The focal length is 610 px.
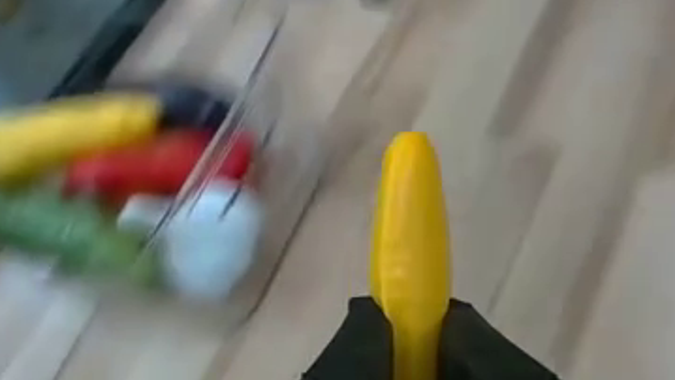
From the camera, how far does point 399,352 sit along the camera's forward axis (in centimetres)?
9.1

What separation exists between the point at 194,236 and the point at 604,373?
211 millimetres

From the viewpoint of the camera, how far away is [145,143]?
373mm

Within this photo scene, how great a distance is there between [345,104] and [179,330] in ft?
0.575

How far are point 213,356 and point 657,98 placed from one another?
0.282 m

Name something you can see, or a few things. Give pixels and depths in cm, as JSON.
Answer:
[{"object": "yellow pepper", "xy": [410, 260], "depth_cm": 9.7}]

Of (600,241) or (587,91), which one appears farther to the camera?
(587,91)

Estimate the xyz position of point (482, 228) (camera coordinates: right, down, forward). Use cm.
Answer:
(7.8, 2.1, 32.3)

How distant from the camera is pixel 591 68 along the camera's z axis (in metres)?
0.354

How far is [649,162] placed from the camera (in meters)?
0.310

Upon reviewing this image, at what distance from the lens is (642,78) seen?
339mm

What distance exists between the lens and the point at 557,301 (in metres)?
0.289

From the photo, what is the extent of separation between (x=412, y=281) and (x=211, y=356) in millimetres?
267

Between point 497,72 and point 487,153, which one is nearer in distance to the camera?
point 487,153

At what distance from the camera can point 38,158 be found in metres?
0.375

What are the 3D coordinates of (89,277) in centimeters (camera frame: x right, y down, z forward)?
(-15.6, 5.5, 38.5)

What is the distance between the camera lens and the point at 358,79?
0.412 metres

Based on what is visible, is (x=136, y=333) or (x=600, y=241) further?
(x=136, y=333)
